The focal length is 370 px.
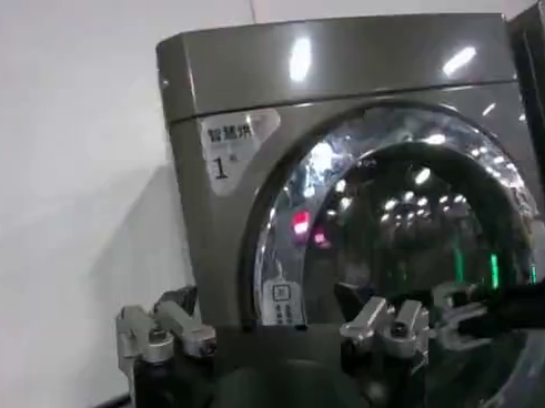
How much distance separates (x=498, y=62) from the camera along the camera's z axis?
0.714 m

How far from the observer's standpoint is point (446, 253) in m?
0.686

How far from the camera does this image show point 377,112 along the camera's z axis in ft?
2.005

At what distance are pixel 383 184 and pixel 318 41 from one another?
0.880ft

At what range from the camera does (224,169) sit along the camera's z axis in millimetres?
551

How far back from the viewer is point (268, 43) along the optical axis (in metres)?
0.580

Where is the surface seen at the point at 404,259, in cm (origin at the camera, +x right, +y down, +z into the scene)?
(23.4, 10.0, 66.3)

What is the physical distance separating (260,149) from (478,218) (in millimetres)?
444

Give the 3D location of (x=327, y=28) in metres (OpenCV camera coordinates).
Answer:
(0.090, -0.288, 0.607)

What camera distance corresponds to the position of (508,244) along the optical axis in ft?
2.271

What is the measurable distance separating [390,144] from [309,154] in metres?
0.151

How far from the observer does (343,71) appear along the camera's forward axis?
0.606 meters

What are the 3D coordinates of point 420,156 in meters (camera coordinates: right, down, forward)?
(0.260, -0.083, 0.662)

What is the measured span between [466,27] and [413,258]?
1.425 ft

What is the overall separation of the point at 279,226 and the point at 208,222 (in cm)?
10.8

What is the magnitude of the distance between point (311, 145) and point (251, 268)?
0.212m

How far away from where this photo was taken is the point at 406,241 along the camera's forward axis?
2.189ft

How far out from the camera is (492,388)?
0.614 meters
